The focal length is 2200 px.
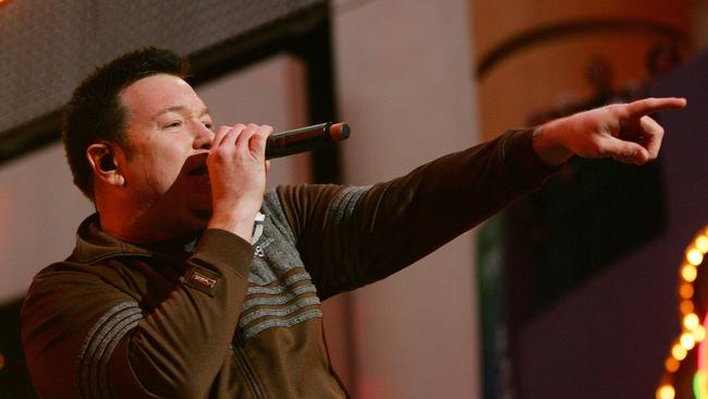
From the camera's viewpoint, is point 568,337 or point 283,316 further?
point 568,337

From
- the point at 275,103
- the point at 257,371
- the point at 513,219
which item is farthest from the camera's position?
the point at 275,103

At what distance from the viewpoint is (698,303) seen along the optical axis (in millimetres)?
4703

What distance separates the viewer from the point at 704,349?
4.55 m

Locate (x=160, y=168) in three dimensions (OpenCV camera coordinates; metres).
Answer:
(-0.28, -0.04, 3.18)

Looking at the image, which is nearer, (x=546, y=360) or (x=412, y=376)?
(x=546, y=360)

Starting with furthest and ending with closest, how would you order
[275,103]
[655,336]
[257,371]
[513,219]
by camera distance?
[275,103] > [513,219] > [655,336] > [257,371]

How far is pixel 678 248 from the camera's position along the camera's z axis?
4918 millimetres

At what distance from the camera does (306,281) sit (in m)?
3.03

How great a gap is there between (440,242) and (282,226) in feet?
0.85

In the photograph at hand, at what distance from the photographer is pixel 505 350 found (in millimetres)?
6145

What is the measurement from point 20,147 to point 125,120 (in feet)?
13.8

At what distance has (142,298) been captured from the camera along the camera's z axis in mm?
2947

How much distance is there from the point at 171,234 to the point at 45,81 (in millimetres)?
3476

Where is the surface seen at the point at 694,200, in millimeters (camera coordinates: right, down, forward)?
(753, 1, 4859)

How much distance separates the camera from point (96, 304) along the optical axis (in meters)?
2.86

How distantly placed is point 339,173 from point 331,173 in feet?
0.39

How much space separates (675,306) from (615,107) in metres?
2.28

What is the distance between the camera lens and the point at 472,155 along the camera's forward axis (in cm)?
296

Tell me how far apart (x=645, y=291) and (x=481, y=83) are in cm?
310

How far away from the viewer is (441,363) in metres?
7.36

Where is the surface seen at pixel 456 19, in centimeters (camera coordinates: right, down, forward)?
(38, -67, 812)

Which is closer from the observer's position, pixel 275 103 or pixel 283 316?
pixel 283 316
